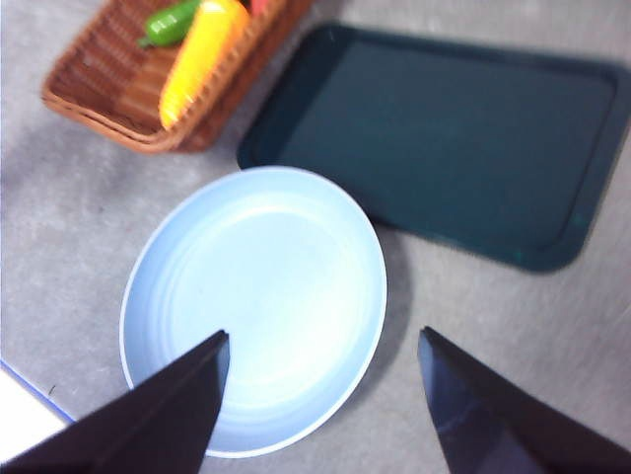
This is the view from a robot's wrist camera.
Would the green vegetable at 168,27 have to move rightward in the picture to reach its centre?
Yes

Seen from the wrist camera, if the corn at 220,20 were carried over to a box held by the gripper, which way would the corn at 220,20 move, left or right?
Right

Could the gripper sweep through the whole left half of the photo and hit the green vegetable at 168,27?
Yes

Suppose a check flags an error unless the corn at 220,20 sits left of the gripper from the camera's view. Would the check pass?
Yes

